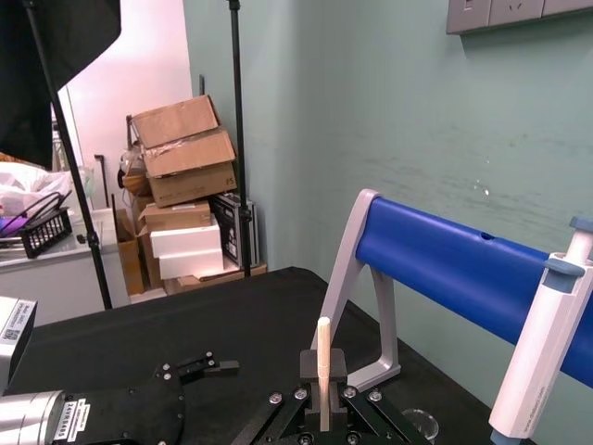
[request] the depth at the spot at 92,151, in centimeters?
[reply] 224.3cm
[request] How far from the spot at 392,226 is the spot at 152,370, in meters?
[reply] 0.398m
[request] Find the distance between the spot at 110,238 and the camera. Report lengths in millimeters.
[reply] 1157mm
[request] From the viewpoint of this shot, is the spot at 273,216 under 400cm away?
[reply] yes
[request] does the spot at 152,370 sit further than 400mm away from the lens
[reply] yes
